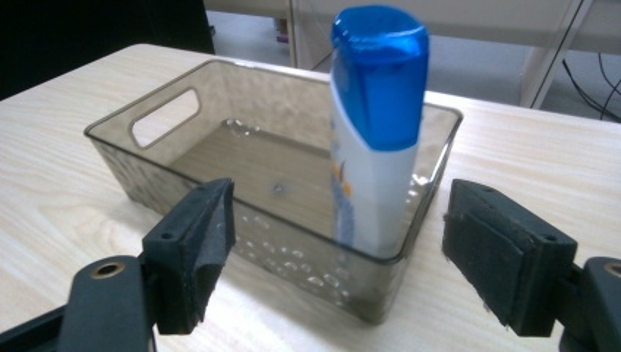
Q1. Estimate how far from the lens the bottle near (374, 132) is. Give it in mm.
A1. The estimated depth of the bottle near (374, 132) from the camera is 118 millimeters.

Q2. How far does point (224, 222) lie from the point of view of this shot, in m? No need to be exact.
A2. The camera sees point (224, 222) at a depth of 0.09 meters.

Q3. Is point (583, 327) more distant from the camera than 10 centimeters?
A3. no

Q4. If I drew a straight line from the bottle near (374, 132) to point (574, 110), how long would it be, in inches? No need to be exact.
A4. Measured in 3D, the distance from the bottle near (374, 132) to point (574, 110) is 74 inches.

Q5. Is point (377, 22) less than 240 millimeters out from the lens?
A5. yes

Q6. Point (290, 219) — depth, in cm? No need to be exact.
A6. In camera coordinates, point (290, 219) has a depth of 27 centimeters.

